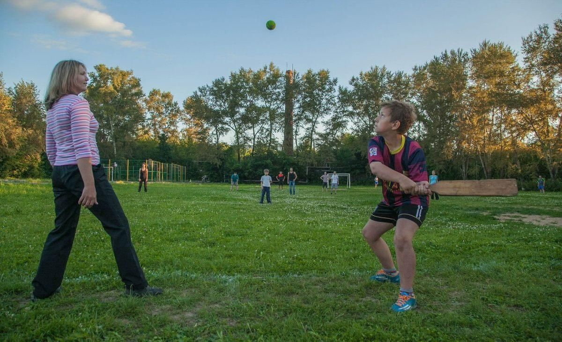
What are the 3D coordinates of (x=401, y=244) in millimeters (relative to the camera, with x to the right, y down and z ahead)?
(1243, 758, 3695)

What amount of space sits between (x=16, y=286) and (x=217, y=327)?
2.51 meters

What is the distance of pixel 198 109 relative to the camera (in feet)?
209

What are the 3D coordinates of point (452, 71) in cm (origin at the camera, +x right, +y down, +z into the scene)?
(2342, -1361, 4894)

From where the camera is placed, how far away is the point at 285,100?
214ft

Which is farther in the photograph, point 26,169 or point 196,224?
point 26,169

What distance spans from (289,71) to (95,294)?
64.8 meters

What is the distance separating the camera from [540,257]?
595cm

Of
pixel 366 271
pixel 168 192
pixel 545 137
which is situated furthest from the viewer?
pixel 545 137

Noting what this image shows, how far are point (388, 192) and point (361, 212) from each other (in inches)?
382

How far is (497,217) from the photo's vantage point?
1229cm

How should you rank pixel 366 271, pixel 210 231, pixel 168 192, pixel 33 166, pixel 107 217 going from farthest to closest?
pixel 33 166 > pixel 168 192 > pixel 210 231 > pixel 366 271 > pixel 107 217

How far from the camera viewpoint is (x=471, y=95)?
47.6 meters

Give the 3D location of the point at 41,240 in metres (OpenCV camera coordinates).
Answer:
(-4.46, 1.30, 6.68)

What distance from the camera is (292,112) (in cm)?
6469

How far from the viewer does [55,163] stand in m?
3.64

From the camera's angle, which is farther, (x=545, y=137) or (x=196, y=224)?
(x=545, y=137)

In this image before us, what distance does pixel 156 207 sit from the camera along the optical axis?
1302cm

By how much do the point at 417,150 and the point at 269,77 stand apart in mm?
63231

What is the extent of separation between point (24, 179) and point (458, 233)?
43.4 m

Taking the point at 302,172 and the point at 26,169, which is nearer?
the point at 26,169

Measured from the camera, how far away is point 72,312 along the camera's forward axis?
3.28 m

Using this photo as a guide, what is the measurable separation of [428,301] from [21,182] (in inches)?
1327
